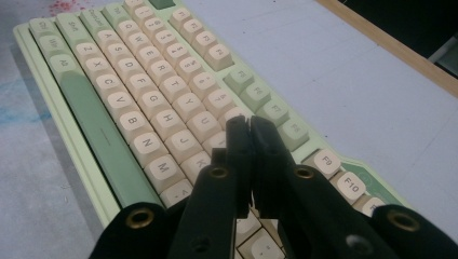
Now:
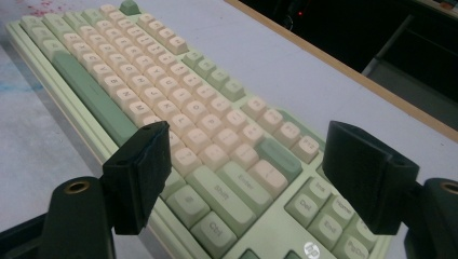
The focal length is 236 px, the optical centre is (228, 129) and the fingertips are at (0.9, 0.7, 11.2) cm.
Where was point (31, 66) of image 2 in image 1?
[39, 88]
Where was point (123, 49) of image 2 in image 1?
[149, 65]
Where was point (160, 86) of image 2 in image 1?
[193, 128]
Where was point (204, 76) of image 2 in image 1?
[253, 107]
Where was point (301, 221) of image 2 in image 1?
out of view
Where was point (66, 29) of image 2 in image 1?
[81, 36]
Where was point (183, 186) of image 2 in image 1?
out of view
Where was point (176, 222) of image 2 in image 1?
out of view
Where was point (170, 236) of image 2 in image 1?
out of view
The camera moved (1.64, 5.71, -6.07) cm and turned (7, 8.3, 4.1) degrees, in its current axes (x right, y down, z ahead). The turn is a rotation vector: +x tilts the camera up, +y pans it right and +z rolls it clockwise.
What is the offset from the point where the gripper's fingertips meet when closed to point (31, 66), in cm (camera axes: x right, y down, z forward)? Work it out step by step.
Match in image 1: (39, 88)
Lens distortion: small
With the camera's turn undone = (39, 88) rotated by (-7, -8.3, -4.1) degrees = (-24, 130)
Disparity in y = 130 - 66 = 64 px
Pixels from centre = 130 - 129 = 1 px
Depth = (focal length · move down - pixels from centre · move ahead) / disparity = (236 · 5.71 - 1 · (-6.07)) / 64 = (1347.56 - (-6.07)) / 64 = 1353.63 / 64 = 21.2 cm
Right of the camera ≈ -17.9 cm
Down from the camera ≈ -5.7 cm
Offset = (right, down, depth) - fingertips = (-17.9, -5.7, 21.2) - (0.9, 0.7, 11.2) = (-18.8, -6.4, 10.0) cm
Between the fingers? no
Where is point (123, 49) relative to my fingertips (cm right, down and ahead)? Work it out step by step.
Match in image 1: (149, 65)
Lens distortion: small
With the camera's turn undone = (149, 65) rotated by (-7, -8.3, -4.1) degrees = (108, 99)
Disparity in y = 99 - 49 = 50 px
Pixels from centre = 99 - 129 = -30 px
Depth = (focal length · move down - pixels from centre · move ahead) / disparity = (236 · 5.71 - (-30) · (-6.07)) / 50 = (1347.56 - 182.1) / 50 = 1165.46 / 50 = 23.3 cm
Right of the camera ≈ -10.5 cm
Down from the camera ≈ -8.1 cm
Offset = (right, down, depth) - fingertips = (-10.5, -8.1, 23.3) - (0.9, 0.7, 11.2) = (-11.4, -8.8, 12.1) cm
Between the fingers? no
